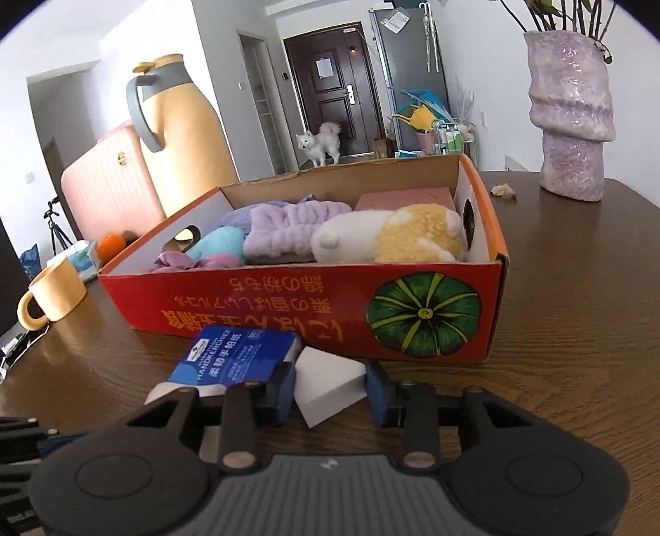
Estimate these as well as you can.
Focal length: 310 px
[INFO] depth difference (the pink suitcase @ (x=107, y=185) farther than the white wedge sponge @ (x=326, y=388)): 311 mm.
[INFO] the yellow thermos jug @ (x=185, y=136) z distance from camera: 366 mm.
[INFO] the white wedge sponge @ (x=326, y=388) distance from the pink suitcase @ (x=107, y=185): 601 mm.
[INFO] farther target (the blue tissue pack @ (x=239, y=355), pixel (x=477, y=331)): The blue tissue pack @ (x=239, y=355).
